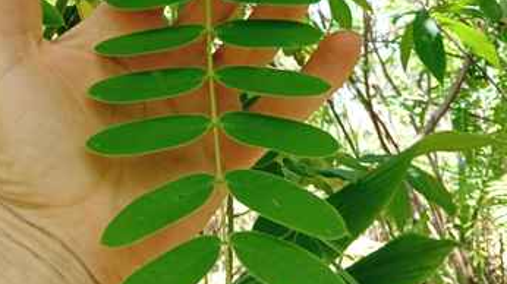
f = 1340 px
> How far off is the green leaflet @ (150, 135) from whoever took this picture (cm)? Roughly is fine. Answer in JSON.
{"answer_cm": 51}
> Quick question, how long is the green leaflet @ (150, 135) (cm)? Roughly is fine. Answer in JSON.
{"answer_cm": 5}
